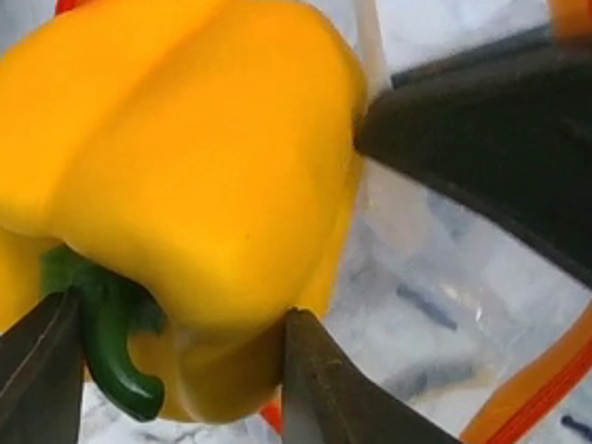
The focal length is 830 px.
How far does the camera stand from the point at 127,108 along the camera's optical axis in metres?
0.130

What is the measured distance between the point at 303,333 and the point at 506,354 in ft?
1.160

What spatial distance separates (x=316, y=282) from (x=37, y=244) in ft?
0.159

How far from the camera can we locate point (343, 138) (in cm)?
15.1

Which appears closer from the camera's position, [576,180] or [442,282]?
[576,180]

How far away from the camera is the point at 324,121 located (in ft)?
0.474

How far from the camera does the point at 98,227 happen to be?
0.124 metres

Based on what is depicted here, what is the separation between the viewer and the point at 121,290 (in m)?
0.136

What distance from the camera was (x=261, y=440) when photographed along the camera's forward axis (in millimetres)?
422

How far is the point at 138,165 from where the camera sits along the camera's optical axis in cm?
12.4

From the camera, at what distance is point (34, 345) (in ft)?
0.370

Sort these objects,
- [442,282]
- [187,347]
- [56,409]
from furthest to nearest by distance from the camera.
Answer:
[442,282] > [187,347] > [56,409]

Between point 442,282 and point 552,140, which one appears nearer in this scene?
point 552,140

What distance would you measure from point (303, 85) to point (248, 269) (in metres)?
0.036

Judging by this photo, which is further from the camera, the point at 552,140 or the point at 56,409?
the point at 552,140

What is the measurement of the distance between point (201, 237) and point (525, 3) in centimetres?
38.1

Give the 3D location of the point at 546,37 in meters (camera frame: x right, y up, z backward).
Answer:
(0.042, 0.031, -0.143)

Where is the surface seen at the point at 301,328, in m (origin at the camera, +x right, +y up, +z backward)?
(0.001, -0.016, -0.128)

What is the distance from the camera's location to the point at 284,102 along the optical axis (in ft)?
0.449

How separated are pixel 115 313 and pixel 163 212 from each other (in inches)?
0.95

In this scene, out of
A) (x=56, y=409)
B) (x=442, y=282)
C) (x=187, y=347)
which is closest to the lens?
(x=56, y=409)

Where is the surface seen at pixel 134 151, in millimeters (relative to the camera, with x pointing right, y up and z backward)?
(-25, 11, -125)

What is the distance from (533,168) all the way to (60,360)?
0.281 ft
